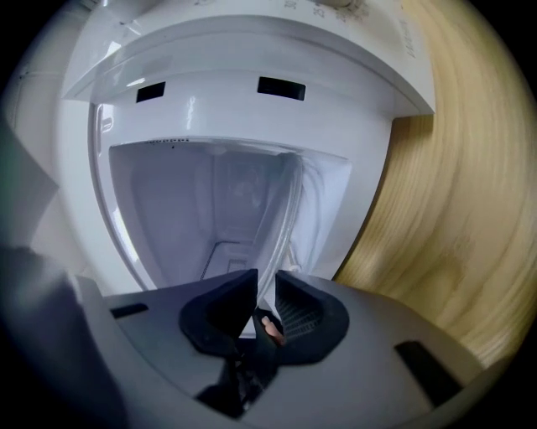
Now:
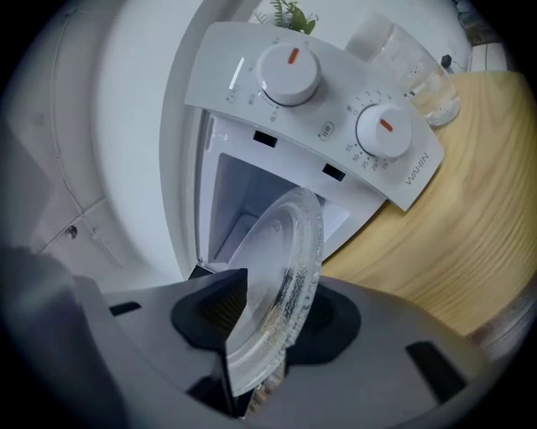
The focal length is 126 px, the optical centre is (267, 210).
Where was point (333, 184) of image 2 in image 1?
[296, 109]
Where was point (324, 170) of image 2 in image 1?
[262, 89]
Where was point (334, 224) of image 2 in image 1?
[332, 201]
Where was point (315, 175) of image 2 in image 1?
[248, 105]
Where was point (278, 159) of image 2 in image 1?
[176, 109]
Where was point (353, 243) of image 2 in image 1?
[374, 222]
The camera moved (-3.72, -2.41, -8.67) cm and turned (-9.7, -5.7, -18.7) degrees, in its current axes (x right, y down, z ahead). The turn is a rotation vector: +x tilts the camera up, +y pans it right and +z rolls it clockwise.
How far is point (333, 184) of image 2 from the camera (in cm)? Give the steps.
Same point in image 1: (296, 109)
Lens distortion: too large to triangulate
Depth by eye ≈ 13.1 cm
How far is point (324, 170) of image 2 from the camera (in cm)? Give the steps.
Same point in image 1: (262, 89)
Lens distortion: too large to triangulate
Depth by eye ≈ 12.6 cm
